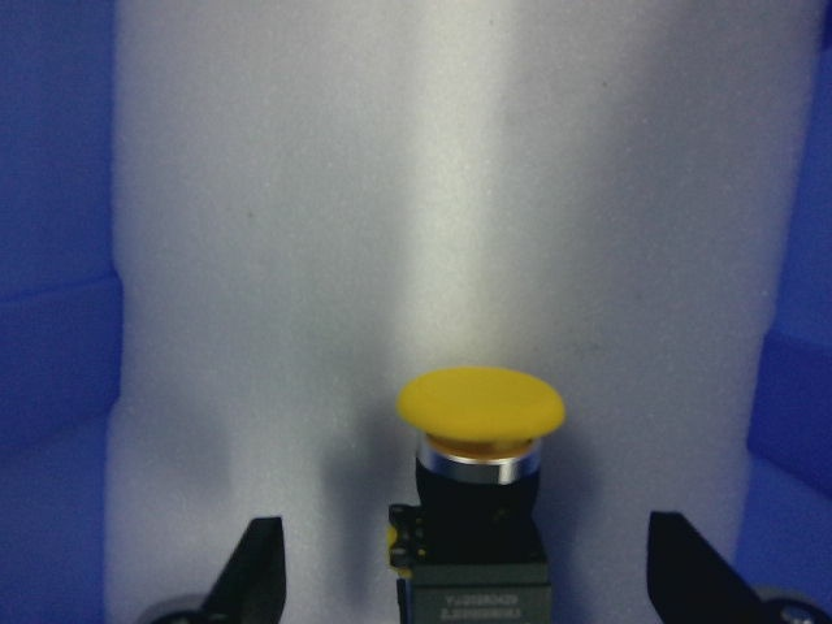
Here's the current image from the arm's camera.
To line up with the gripper, the white foam should be shifted sideways, as seen in the image, to the right.
The way the white foam must go, vertically in the frame, to land at the yellow button is down.
